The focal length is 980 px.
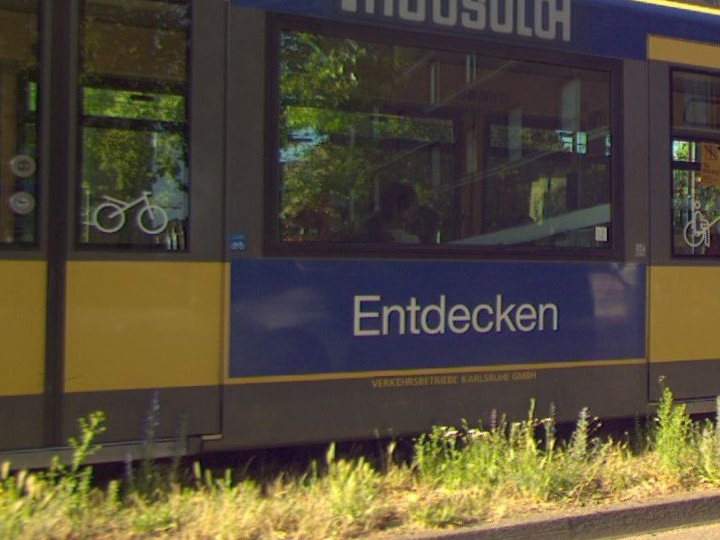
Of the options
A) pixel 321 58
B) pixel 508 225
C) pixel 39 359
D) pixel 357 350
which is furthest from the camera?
pixel 321 58

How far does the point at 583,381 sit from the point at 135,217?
9.11ft

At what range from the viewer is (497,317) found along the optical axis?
5.91 meters

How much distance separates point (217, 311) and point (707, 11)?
373 centimetres

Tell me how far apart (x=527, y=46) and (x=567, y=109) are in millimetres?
451

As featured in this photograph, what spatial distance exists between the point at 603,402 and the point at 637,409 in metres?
1.34

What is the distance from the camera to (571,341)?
607cm

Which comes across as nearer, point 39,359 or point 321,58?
point 39,359

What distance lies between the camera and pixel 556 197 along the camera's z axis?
238 inches

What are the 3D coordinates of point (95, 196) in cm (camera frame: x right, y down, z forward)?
(-125, -35, 525)

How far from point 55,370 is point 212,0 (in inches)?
76.5

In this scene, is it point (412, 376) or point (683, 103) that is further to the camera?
point (683, 103)

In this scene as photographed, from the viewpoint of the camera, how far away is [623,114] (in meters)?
9.03

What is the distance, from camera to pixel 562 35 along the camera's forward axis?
605 cm

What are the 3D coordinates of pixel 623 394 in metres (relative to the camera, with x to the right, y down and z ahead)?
(1.70, 0.78, 6.22)

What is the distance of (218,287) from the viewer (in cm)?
541

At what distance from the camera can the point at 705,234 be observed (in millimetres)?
6418

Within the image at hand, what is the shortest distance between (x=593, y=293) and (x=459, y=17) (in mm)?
1846

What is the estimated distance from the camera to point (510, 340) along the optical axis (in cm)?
597

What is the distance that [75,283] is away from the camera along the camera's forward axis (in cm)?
521

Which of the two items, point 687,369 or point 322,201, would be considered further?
point 687,369

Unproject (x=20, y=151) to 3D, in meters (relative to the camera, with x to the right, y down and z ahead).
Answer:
(-1.55, -0.54, 5.11)

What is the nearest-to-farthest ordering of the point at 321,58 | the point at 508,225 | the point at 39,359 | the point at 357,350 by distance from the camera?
the point at 39,359, the point at 357,350, the point at 508,225, the point at 321,58
